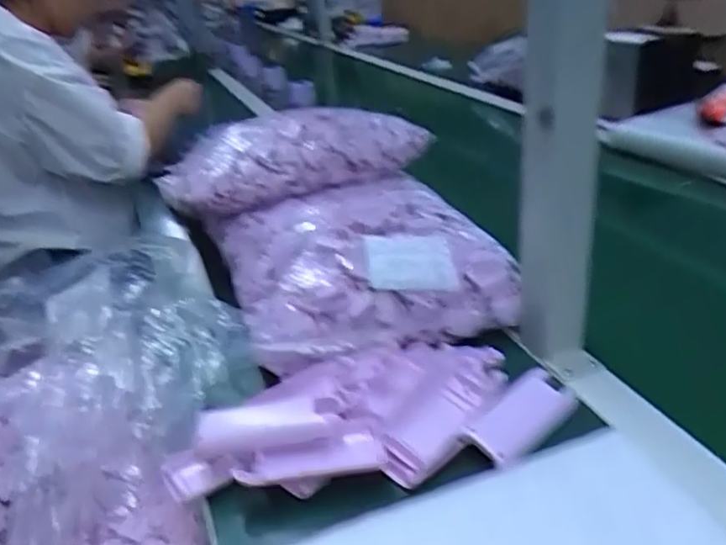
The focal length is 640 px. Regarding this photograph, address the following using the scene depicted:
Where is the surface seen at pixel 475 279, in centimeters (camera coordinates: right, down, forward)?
(10.3, 0.7, 58.2)

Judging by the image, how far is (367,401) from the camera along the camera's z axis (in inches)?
19.16

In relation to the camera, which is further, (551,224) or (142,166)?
(142,166)

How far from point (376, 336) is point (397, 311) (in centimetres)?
3.1

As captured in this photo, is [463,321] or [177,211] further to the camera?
[177,211]

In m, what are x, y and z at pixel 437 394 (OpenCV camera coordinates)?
(0.059, 0.096, 0.502)

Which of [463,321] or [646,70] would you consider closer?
[463,321]

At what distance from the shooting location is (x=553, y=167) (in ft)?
1.565

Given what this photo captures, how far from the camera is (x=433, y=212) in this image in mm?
646

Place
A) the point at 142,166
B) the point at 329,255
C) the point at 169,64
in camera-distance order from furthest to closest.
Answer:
the point at 169,64 > the point at 142,166 > the point at 329,255

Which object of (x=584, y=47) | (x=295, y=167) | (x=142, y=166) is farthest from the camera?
(x=142, y=166)

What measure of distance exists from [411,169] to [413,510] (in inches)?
17.59

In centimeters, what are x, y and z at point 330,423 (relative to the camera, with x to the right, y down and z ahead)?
(-2.3, 11.0, 46.3)

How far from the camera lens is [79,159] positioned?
100.8 centimetres

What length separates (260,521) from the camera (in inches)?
17.50

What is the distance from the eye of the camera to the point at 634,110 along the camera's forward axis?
1.022 m

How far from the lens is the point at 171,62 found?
172.0 centimetres

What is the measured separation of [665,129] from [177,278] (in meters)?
0.776

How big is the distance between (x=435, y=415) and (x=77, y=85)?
2.474ft

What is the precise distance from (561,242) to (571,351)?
105mm

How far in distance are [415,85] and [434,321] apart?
112.4cm

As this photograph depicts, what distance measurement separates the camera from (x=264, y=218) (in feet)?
2.165

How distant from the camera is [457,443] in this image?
1.522 ft
